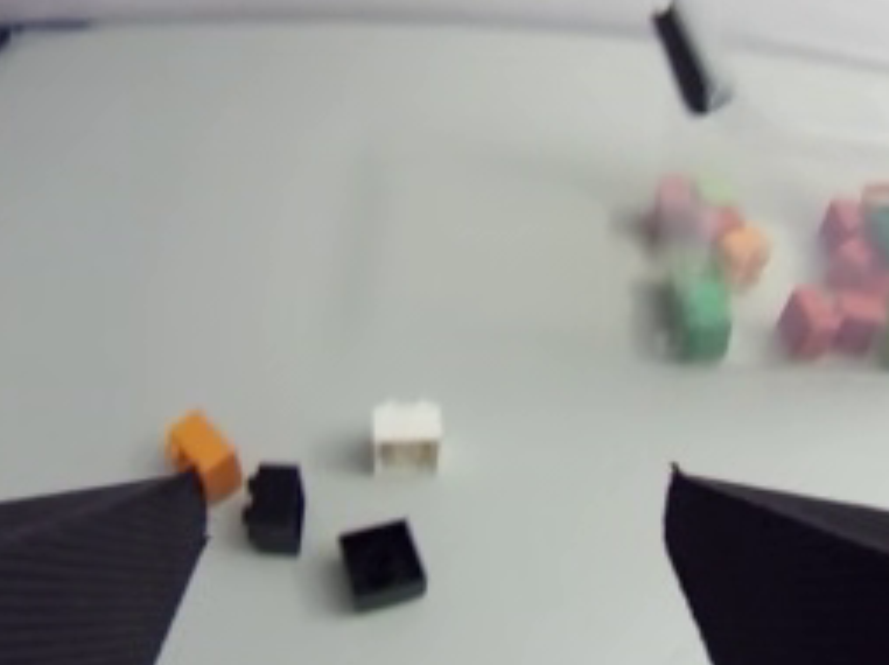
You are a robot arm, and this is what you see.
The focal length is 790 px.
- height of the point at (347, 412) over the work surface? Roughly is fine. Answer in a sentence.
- It's 0 inches up.
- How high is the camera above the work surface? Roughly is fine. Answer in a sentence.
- It's 13 inches up.
